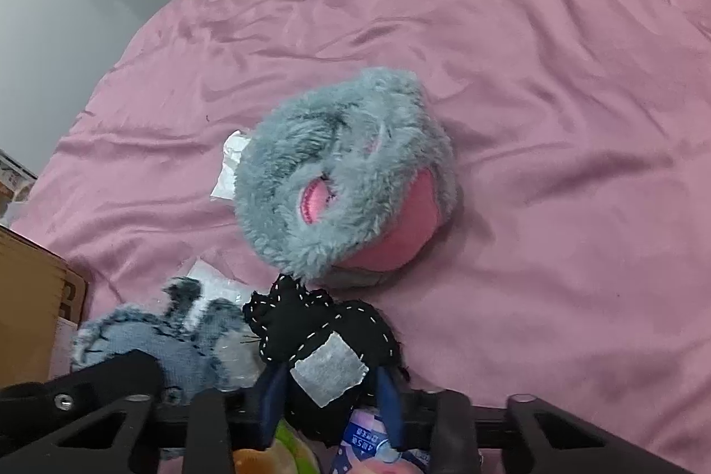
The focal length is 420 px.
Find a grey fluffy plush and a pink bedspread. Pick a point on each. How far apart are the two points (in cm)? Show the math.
Grey fluffy plush: at (365, 133), depth ~ 14.5 cm
Pink bedspread: at (599, 272), depth ~ 14.8 cm
Gap across the image ~ 11.0 cm
Depth gap = 14.8 - 14.5 = 0.3 cm
Total distance = sqrt(gap across the image**2 + depth gap**2) = sqrt(11.0**2 + 0.3**2) = 11.0 cm
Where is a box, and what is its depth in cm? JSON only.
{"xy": [10, 290], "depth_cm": 23.5}
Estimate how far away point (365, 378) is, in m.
0.132
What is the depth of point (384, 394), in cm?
11.2
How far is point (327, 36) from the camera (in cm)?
29.2
